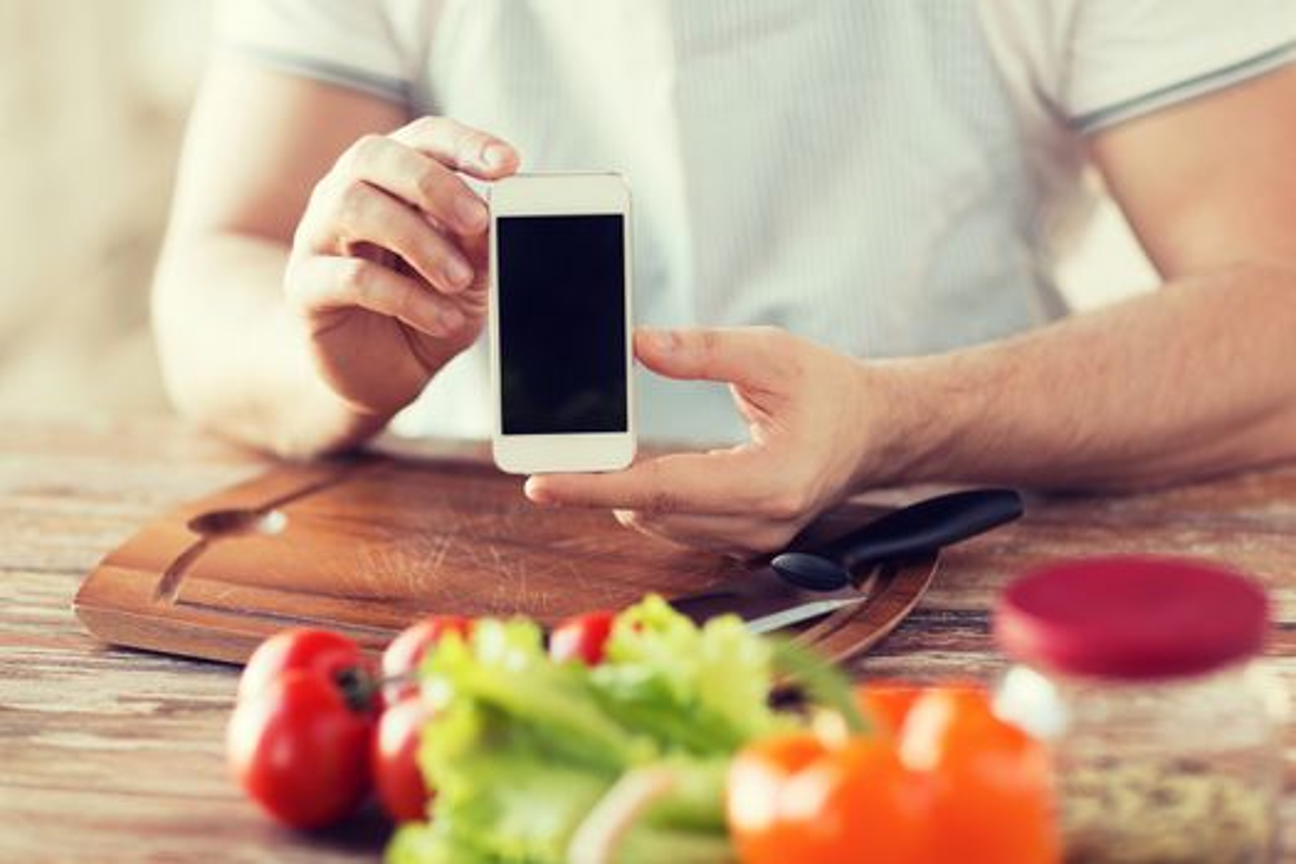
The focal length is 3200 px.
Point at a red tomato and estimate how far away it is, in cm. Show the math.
Pixel: (302, 749)
Edge pixels: (270, 682), (334, 820)
Size in the image = sqrt((334 - 270)^2 + (820 - 682)^2) = 152 px
Actual size: about 5.2 cm
Depth = focal length * actual size / size in the image = 3200 * 5.2 / 152 = 109.5 cm
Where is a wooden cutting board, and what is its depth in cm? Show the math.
Pixel: (408, 559)
Edge pixels: (104, 559), (934, 559)
Size in the image = 934 - 104 = 830 px
Actual size: about 35.7 cm
Depth = focal length * actual size / size in the image = 3200 * 35.7 / 830 = 137.6 cm
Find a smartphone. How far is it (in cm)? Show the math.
Pixel: (561, 324)
Edge pixels: (559, 174), (564, 470)
Size in the image = sqrt((564 - 559)^2 + (470 - 174)^2) = 296 px
Actual size: about 12.1 cm
Depth = focal length * actual size / size in the image = 3200 * 12.1 / 296 = 130.8 cm
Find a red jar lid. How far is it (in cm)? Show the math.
Pixel: (1131, 618)
Edge pixels: (996, 618), (1267, 615)
Size in the image = sqrt((1267 - 996)^2 + (618 - 615)^2) = 271 px
Actual size: about 8.4 cm
Depth = focal length * actual size / size in the image = 3200 * 8.4 / 271 = 99.2 cm
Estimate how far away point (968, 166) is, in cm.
163.9
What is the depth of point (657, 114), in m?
1.64
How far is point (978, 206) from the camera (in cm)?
165.6
